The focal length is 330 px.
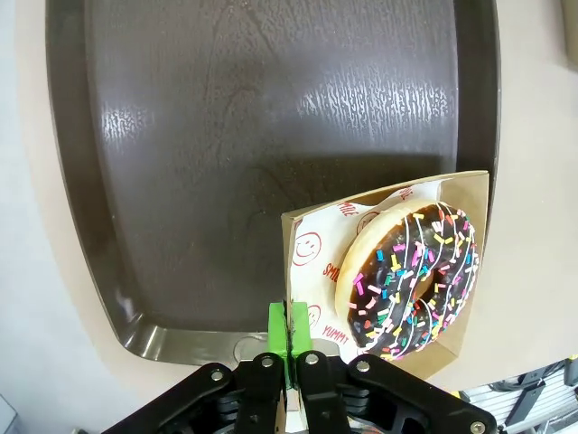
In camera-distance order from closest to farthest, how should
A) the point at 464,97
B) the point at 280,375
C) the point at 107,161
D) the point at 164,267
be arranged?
the point at 280,375 < the point at 464,97 < the point at 107,161 < the point at 164,267

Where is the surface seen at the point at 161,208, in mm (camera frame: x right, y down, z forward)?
(-89, -9, 218)

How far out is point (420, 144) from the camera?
0.635 ft

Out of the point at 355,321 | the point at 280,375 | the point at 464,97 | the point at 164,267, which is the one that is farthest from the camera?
the point at 164,267

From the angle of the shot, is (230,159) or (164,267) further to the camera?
(164,267)

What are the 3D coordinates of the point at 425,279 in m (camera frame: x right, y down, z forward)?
(0.073, 0.031, 0.162)

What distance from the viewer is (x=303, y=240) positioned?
5.64 inches

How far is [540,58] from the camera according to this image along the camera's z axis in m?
0.165

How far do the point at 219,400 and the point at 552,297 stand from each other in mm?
315

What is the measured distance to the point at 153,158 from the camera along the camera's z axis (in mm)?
204

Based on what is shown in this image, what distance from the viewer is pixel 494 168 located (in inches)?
6.61

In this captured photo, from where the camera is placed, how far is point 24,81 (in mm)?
187

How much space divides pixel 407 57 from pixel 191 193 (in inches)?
6.52

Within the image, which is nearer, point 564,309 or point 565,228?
point 565,228

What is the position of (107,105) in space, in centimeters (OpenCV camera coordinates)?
(-12.4, -8.0, 19.1)

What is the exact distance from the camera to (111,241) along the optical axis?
0.743 feet

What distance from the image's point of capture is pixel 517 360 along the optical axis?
26.8 cm

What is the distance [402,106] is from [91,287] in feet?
0.944

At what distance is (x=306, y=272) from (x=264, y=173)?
3.20 inches

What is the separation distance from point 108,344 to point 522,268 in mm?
391

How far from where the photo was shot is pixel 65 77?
0.171 m

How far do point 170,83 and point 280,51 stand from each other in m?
0.072
